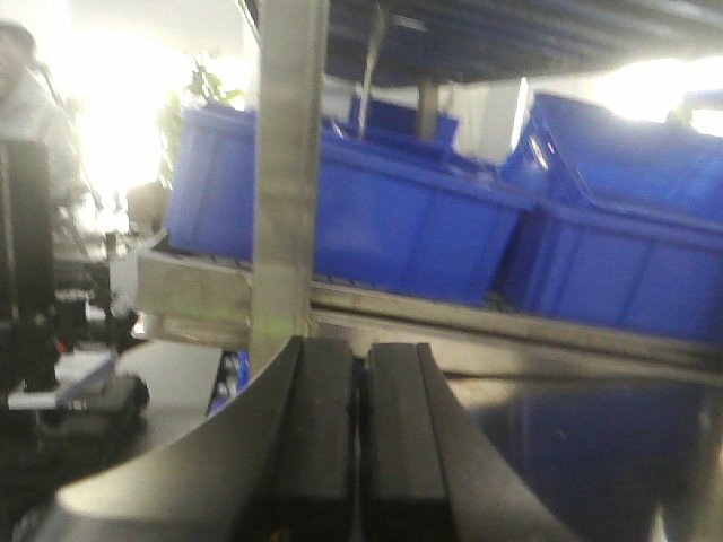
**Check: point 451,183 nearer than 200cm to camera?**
yes

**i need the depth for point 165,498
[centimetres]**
Estimated at 6.3cm.

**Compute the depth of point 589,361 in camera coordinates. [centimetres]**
Close to 70.4cm.

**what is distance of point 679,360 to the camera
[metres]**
The camera is 0.756m from point 679,360.

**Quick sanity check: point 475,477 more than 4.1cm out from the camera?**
yes

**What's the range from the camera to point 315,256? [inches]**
Depth: 28.4in.

